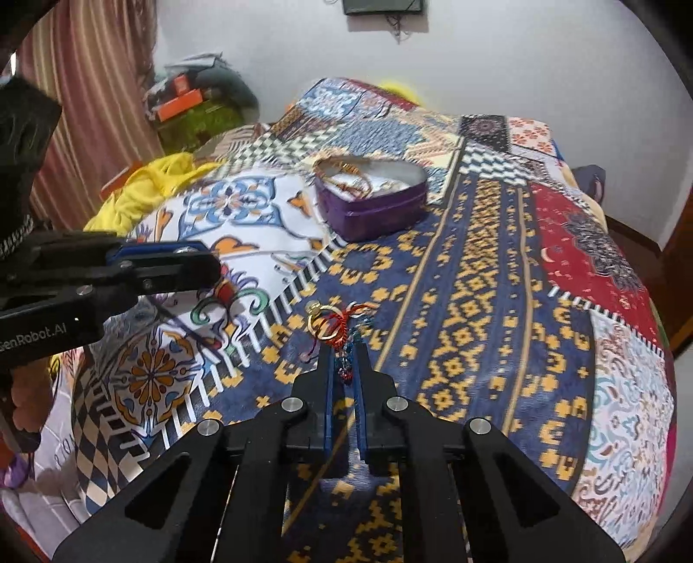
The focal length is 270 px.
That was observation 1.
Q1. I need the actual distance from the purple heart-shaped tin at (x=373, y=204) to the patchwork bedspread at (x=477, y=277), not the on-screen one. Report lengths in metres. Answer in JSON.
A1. {"answer_m": 0.085}

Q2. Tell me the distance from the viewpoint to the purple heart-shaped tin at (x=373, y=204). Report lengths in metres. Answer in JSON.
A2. {"answer_m": 0.177}

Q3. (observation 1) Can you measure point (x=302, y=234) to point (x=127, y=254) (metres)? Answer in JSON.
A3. {"answer_m": 0.124}

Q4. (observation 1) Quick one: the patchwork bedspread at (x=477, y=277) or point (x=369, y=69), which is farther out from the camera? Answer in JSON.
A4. {"answer": "point (x=369, y=69)"}

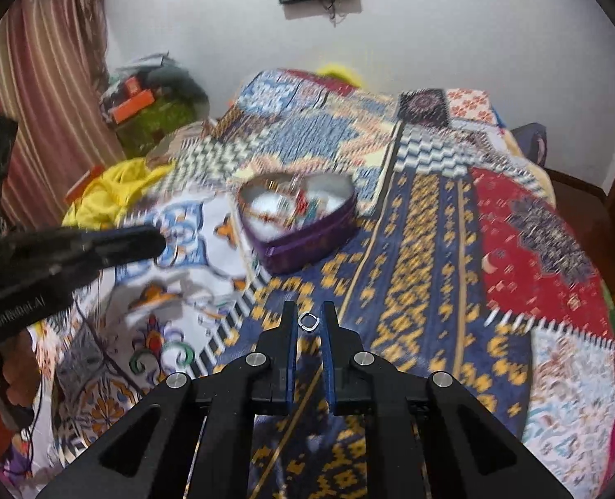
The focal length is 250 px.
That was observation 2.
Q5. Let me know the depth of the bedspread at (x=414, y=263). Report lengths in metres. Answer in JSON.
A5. {"answer_m": 0.165}

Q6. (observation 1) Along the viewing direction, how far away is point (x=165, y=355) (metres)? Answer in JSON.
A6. {"answer_m": 0.120}

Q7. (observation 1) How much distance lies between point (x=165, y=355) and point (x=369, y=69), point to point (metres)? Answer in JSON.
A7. {"answer_m": 1.521}

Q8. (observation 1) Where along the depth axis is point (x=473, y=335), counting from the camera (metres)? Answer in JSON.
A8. {"answer_m": 0.125}

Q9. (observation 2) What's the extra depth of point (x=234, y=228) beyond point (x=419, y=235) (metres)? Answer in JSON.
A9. {"answer_m": 0.037}

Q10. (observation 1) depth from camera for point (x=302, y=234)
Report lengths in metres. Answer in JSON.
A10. {"answer_m": 0.193}

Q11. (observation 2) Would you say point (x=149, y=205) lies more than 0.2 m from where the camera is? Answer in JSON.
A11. {"answer": true}

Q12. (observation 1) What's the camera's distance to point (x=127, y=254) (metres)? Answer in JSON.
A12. {"answer_m": 0.094}

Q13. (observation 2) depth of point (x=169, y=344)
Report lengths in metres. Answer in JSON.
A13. {"answer_m": 0.132}

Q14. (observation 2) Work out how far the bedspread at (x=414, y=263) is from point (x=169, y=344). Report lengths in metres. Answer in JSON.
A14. {"answer_m": 0.169}

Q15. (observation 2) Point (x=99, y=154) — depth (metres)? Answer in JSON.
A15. {"answer_m": 1.231}

